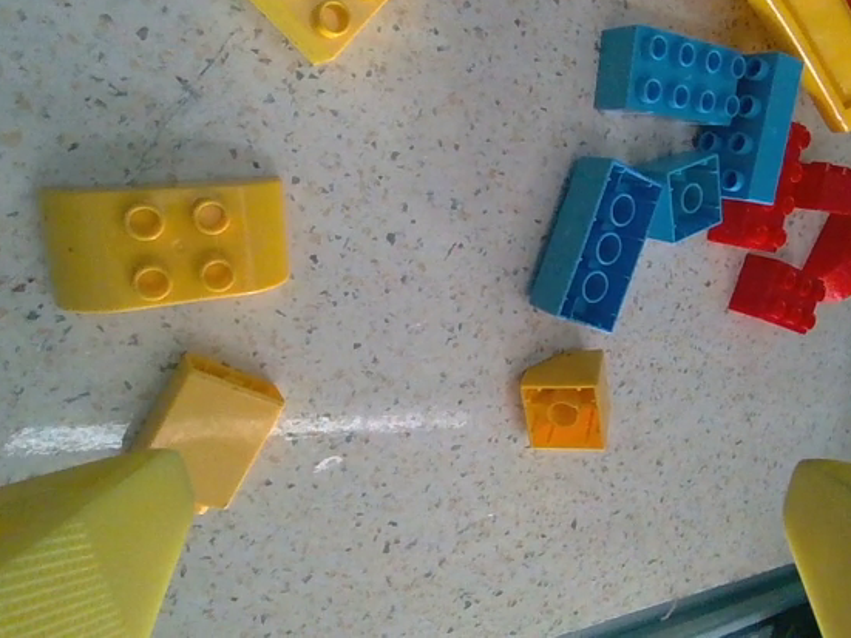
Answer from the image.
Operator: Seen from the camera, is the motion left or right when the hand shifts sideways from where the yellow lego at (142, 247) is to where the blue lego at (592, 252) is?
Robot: right
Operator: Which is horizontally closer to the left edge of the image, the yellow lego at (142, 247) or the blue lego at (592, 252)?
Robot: the yellow lego
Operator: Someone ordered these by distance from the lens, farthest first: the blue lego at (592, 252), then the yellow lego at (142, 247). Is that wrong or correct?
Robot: correct
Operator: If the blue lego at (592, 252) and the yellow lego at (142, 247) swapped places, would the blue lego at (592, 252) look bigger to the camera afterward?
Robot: yes
